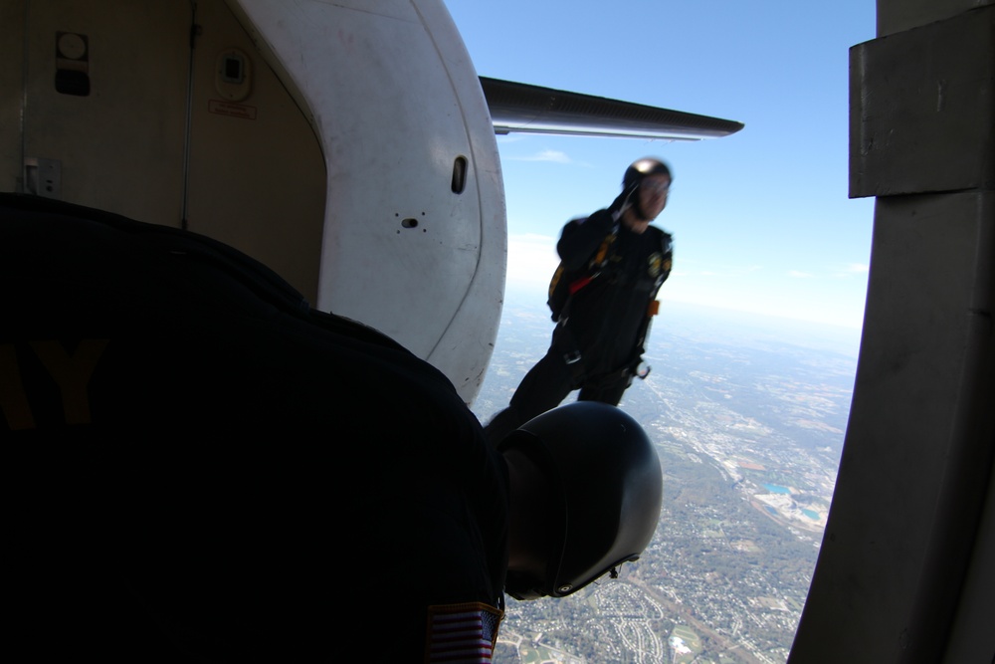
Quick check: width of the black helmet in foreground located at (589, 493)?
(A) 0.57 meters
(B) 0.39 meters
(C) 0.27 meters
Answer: (C) 0.27 meters
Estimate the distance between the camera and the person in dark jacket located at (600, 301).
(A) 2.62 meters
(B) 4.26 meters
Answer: (A) 2.62 meters
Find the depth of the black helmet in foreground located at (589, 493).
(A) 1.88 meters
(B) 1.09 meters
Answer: (B) 1.09 meters
